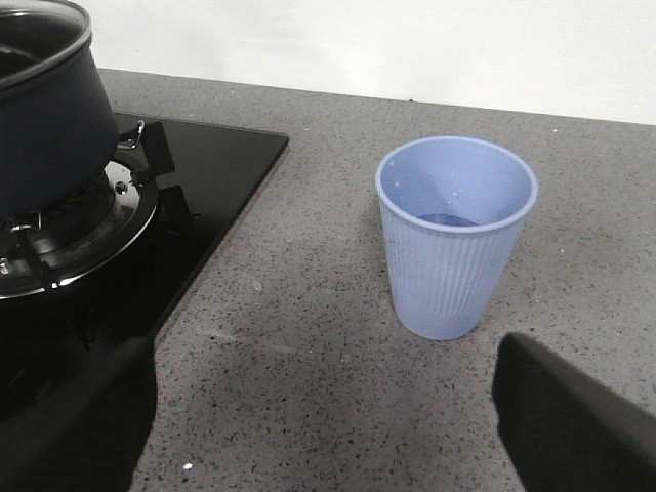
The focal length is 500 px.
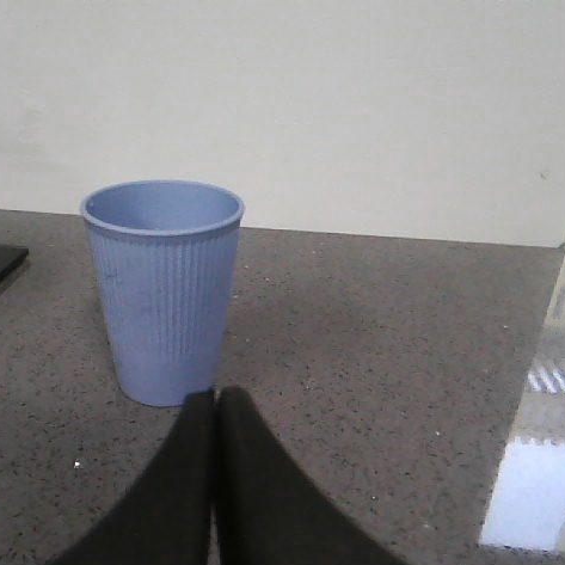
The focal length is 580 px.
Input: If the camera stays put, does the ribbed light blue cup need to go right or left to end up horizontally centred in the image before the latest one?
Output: left
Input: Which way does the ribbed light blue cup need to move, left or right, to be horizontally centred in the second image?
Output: right
